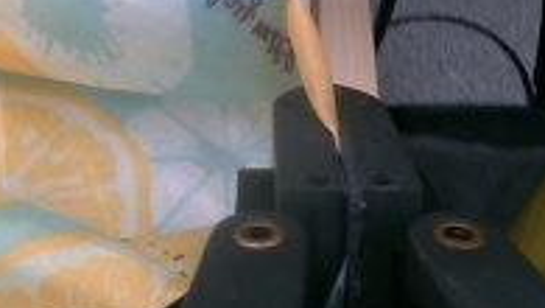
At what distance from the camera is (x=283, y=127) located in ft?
0.328

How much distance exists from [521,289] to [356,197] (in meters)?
0.023

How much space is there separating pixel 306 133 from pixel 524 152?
28.1cm

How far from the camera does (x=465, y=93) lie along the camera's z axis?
43.00 inches

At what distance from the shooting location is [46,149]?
0.551ft

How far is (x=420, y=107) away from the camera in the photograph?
16.72 inches

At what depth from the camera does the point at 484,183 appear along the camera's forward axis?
0.326 m

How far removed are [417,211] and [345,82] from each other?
161 mm

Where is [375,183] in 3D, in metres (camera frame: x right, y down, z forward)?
(0.014, 0.004, 0.082)

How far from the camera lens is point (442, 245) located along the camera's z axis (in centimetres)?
7.2

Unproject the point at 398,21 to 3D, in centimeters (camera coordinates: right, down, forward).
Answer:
(24.6, -26.1, 117.4)

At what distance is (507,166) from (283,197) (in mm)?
280

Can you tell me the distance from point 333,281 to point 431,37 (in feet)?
3.746

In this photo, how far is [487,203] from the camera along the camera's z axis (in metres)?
0.315

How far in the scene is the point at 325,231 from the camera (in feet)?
0.271

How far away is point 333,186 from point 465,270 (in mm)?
21

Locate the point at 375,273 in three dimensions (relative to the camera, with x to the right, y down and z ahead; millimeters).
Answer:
(14, 15, 81)

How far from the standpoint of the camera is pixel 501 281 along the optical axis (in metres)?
0.065
